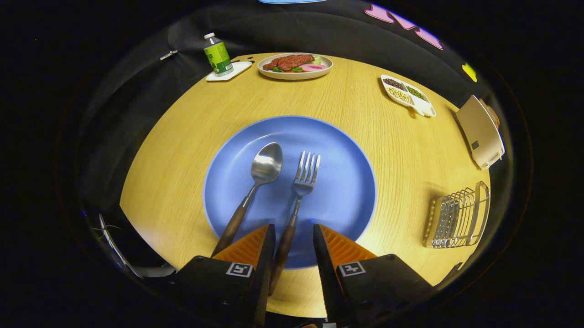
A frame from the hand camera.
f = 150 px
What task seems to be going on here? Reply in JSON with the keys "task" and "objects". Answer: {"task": "handling cutlery at a table", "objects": ["spoon", "fork", "plate"]}
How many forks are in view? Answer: There is one fork.
In this picture, how far from the camera is the spot located at [346, 150]? In cm, please. Leave out the unit. Answer: 19.4
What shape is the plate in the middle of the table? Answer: The plate is round.
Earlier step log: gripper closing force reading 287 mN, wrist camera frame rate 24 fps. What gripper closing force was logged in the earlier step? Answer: 287 mN
